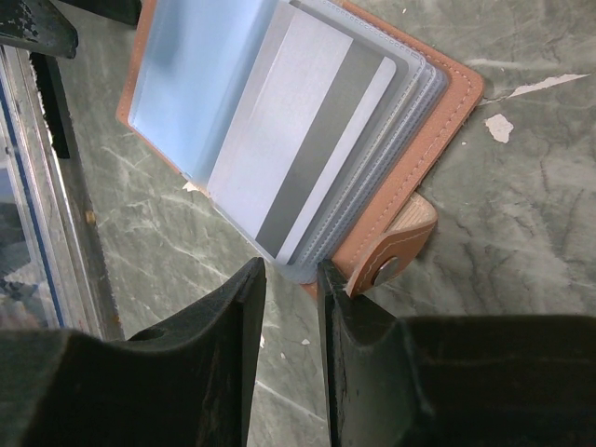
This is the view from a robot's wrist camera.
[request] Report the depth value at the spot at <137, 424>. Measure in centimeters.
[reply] 4.5
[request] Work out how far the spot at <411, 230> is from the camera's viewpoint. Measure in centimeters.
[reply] 10.8
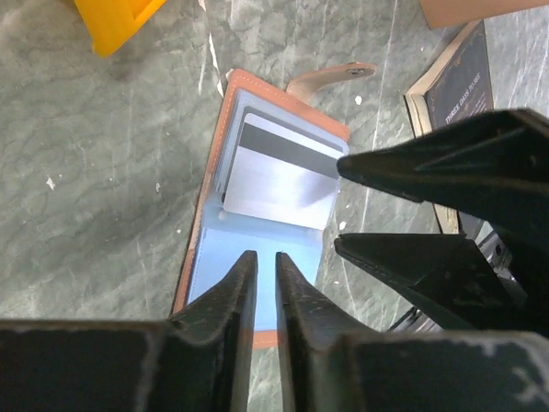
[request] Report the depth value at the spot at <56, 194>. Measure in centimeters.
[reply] 15.0
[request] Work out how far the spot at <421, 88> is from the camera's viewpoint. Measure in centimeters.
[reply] 30.2
